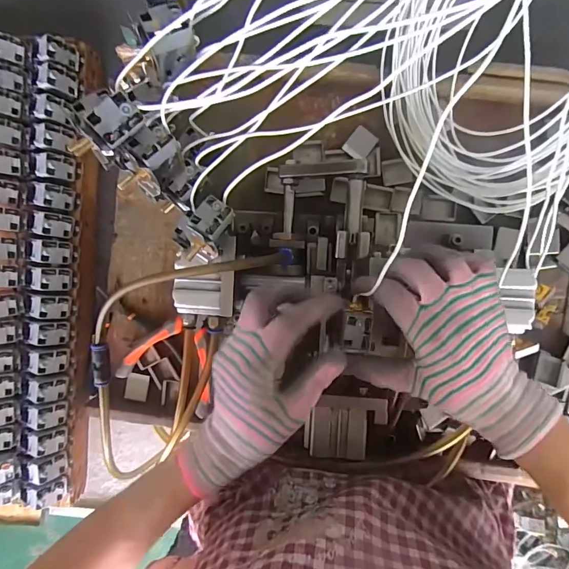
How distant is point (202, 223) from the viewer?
30.8 centimetres

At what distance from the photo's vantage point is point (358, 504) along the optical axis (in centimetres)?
28.9

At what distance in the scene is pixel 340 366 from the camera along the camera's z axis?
298 mm

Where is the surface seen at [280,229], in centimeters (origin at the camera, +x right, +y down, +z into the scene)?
(-0.4, -5.7, 41.8)

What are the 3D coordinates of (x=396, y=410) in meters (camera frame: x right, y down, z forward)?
(0.111, 0.123, 0.397)

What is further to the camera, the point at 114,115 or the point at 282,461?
the point at 282,461

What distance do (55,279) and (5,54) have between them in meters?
0.23

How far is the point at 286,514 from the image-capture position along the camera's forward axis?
0.31m

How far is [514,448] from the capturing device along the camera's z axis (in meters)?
0.29

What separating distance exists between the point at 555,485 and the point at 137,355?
39.5 centimetres

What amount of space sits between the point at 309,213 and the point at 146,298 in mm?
208

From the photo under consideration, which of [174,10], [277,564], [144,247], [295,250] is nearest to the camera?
[277,564]

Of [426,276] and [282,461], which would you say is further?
[282,461]

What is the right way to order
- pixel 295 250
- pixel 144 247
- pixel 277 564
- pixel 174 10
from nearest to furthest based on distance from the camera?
pixel 277 564
pixel 174 10
pixel 295 250
pixel 144 247

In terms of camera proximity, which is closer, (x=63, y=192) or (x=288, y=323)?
(x=288, y=323)

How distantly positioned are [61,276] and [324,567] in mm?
358

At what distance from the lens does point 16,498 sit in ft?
1.44

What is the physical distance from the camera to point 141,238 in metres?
0.46

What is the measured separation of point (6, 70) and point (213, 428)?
1.320 feet

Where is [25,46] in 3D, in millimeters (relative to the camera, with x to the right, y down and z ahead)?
(-265, -245, 419)

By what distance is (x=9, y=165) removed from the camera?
0.41 m

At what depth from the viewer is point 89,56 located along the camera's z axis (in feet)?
1.43

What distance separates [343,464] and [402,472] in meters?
0.06
